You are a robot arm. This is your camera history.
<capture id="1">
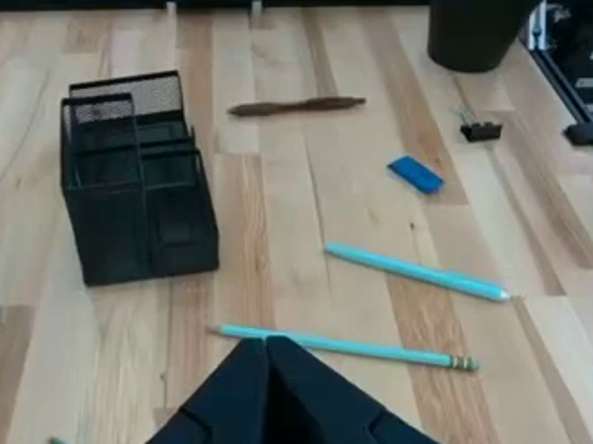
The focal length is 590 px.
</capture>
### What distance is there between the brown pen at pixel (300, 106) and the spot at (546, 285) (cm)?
about 28.5 centimetres

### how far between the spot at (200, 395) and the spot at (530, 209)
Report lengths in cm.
about 50.5 centimetres

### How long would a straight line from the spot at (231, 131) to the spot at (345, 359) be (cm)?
about 26.8 centimetres

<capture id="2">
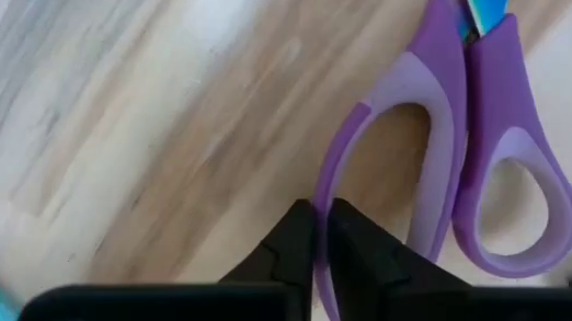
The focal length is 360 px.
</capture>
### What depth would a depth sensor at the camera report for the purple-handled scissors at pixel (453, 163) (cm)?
about 9.6 centimetres

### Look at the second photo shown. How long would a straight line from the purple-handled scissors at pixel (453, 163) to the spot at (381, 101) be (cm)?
about 2.6 centimetres

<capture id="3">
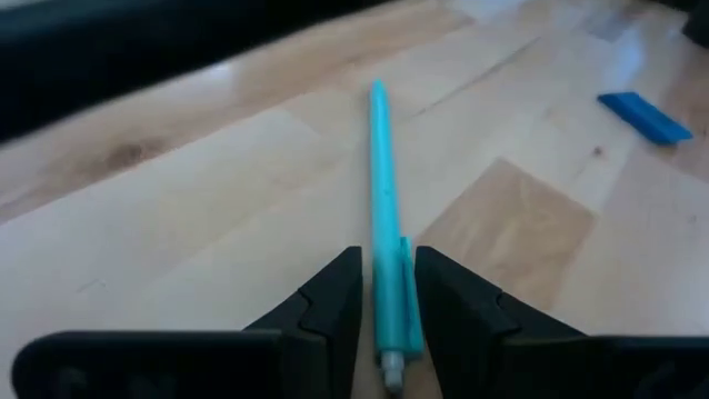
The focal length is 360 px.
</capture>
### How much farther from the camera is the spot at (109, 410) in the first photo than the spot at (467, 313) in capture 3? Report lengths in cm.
29.2 centimetres

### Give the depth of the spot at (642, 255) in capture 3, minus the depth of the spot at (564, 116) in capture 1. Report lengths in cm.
-51.9 centimetres

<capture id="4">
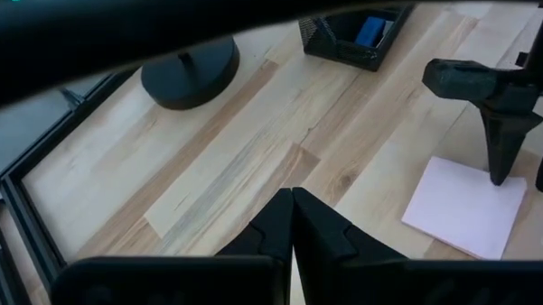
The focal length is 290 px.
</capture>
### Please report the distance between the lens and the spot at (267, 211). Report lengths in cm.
about 8.4 centimetres

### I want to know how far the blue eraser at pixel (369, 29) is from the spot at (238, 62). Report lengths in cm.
about 18.4 centimetres

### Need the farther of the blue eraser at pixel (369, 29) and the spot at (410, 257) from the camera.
the blue eraser at pixel (369, 29)

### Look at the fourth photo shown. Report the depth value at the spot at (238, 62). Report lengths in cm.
about 42.9 centimetres

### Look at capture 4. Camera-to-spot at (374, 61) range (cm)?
about 35.4 centimetres

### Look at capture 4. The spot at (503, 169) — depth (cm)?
about 24.3 centimetres

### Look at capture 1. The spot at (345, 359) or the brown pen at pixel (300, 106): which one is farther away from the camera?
the brown pen at pixel (300, 106)

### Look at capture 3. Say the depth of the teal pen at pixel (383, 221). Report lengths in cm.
about 11.0 centimetres

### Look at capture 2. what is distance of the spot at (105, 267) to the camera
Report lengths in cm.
about 12.0 centimetres

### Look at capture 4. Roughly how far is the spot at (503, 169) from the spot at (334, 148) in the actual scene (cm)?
about 15.0 centimetres

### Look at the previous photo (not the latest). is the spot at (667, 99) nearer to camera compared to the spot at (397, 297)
nope

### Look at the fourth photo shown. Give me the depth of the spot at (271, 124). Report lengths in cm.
about 36.7 centimetres

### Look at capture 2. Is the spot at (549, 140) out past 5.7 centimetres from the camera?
yep

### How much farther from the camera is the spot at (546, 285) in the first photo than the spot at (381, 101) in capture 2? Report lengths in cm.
37.8 centimetres

